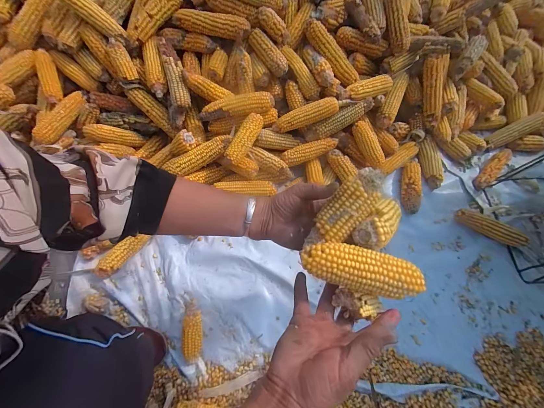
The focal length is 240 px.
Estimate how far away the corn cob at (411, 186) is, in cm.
68.4
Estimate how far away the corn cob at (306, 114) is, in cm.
64.5
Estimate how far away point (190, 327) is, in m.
0.547
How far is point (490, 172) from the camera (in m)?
0.719
